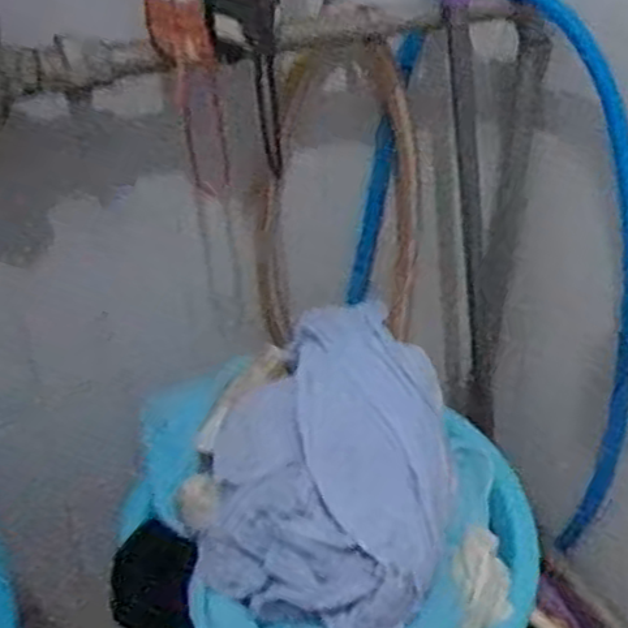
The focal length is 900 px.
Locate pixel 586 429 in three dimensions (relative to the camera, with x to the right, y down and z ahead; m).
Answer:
(0.337, 0.142, 1.104)

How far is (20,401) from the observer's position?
2.723ft

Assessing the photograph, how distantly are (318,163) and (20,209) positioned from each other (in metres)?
0.308

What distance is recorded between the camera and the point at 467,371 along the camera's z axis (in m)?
1.066

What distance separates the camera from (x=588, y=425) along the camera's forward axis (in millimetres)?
1104

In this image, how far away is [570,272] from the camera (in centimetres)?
101.6

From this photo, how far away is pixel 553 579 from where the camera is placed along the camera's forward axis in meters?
1.043

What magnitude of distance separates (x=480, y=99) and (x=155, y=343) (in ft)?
1.302

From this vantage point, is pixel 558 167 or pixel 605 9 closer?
pixel 605 9

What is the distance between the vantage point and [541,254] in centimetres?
100.2

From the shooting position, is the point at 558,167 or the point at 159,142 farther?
the point at 558,167

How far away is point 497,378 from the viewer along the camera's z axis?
3.542 feet

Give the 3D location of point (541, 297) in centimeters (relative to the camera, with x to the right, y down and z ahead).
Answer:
(26.3, -1.9, 103.1)

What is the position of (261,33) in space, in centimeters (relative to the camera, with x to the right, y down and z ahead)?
(-3.9, -20.9, 66.9)

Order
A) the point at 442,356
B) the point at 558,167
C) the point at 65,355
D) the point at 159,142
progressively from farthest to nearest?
the point at 442,356 > the point at 558,167 > the point at 65,355 > the point at 159,142

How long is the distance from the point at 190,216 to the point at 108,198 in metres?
0.088

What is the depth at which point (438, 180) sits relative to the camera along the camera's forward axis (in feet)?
2.945

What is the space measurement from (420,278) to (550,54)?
0.273m

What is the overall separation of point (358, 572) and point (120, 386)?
39.7 cm

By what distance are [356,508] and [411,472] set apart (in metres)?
0.054

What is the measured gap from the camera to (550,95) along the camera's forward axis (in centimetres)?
86.9

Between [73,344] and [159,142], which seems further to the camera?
[73,344]

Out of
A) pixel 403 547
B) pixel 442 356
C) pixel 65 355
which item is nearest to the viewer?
pixel 403 547
